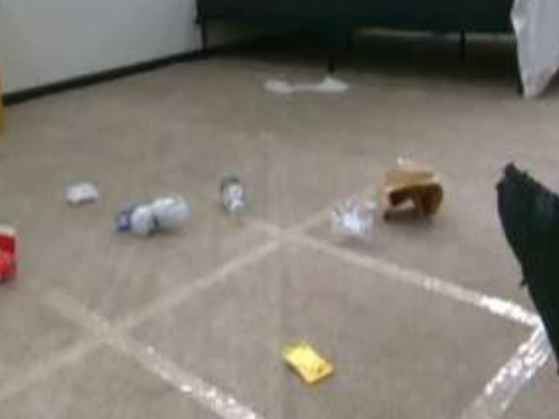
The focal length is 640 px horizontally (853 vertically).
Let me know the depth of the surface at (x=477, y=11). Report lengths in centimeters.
282 cm, roughly.

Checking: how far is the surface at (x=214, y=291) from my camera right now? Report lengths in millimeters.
Maybe 1332 mm.

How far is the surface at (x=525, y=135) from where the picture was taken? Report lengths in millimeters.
The surface at (x=525, y=135) sits about 2231 mm away.

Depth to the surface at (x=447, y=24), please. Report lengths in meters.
It's about 2.93 m away.

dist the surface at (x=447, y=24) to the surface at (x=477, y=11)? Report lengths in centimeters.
Best guess: 15 cm.

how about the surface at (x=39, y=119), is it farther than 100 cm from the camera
yes

